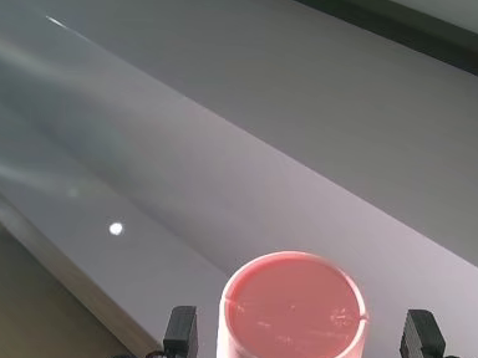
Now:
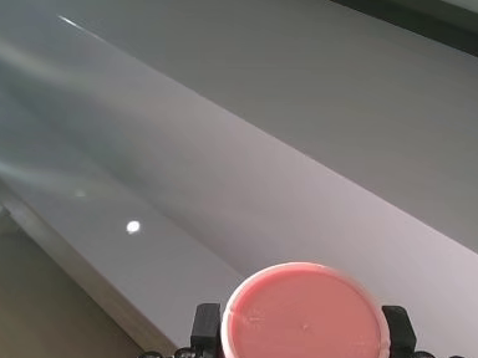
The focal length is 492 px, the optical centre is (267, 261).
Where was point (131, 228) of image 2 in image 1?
[114, 229]
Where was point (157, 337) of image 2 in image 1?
[142, 337]
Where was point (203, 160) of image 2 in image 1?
[192, 163]
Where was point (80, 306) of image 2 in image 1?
[65, 306]
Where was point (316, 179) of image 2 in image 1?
[304, 183]
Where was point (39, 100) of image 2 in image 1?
[25, 100]
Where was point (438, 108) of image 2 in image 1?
[421, 116]
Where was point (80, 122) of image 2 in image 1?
[67, 123]
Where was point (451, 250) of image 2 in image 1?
[432, 252]
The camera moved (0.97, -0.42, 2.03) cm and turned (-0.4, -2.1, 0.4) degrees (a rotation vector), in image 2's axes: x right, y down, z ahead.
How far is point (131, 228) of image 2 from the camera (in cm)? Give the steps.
In image 1: (114, 229)
Lens distortion: small
Without the rotation = (114, 229) rotated by (0.4, 2.1, -0.4) degrees = (133, 227)
Parallax in x = 133 - 131 = 2 px, too small to triangulate
Depth ~ 135.1 cm
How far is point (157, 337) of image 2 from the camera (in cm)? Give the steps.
In image 1: (142, 337)
Lens distortion: small
Without the rotation = (142, 337) rotated by (0.4, 2.1, -0.4) degrees = (162, 334)
Parallax in x = 162 - 157 = 5 px, too small to triangulate
Depth ~ 116.0 cm
